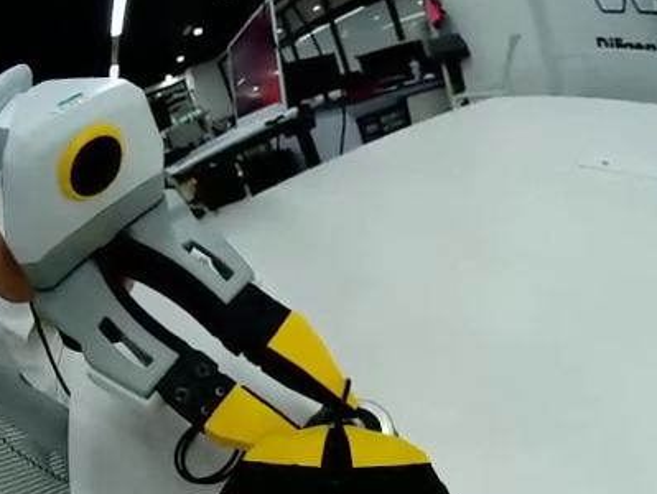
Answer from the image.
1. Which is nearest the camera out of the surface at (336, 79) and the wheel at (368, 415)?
The wheel at (368, 415)
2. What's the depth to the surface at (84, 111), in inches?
Roughly 3.4 inches
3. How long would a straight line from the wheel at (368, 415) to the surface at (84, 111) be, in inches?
Roughly 6.1 inches
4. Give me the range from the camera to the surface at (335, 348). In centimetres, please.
Roughly 20.4 centimetres
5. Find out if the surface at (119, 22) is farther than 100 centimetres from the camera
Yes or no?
Yes
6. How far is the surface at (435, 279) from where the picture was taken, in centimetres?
Roughly 23.4 centimetres
